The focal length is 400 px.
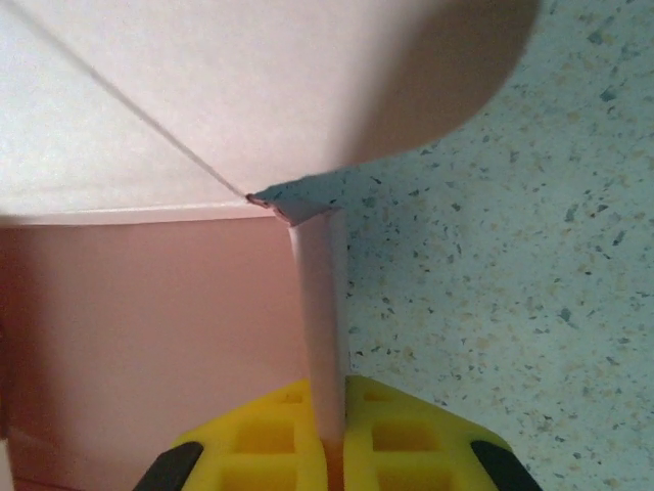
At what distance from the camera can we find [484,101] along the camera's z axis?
0.123 m

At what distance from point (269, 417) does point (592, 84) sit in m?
0.130

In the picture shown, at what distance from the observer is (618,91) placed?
119 mm

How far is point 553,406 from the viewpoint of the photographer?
130 mm

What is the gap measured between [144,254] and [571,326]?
135 mm

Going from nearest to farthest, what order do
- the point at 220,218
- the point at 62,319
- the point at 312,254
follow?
the point at 312,254
the point at 220,218
the point at 62,319

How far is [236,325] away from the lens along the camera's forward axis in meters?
0.116

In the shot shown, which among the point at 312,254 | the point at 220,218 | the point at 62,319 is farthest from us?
the point at 62,319

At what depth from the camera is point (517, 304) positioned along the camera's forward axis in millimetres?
128

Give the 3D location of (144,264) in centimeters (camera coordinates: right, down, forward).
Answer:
(-5.6, 0.4, 12.1)

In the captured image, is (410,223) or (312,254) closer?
(312,254)

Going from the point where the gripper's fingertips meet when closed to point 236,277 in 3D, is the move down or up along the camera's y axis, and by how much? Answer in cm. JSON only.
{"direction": "up", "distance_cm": 2.7}

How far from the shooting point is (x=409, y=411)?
0.240 feet

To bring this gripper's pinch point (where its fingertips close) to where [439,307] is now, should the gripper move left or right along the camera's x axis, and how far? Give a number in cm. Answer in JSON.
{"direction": "right", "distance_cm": 3.5}

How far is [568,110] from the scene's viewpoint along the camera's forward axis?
0.121 meters

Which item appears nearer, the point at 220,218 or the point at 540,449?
the point at 220,218

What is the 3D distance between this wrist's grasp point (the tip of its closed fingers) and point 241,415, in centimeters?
2.7

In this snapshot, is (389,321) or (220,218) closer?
(220,218)

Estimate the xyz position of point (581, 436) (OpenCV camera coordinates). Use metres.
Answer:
(0.083, 0.061, 0.130)

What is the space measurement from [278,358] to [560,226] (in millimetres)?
95

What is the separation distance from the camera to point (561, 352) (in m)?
0.128

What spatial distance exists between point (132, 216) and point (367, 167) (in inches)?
2.89

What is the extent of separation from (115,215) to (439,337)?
0.108 m

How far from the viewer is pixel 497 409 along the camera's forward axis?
13.2 cm

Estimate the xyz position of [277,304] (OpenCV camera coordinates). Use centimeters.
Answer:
(-1.4, 1.5, 11.2)

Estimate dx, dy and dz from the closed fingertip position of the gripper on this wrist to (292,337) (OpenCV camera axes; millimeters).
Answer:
(-11, -10, 18)

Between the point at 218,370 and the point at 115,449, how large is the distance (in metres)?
0.050
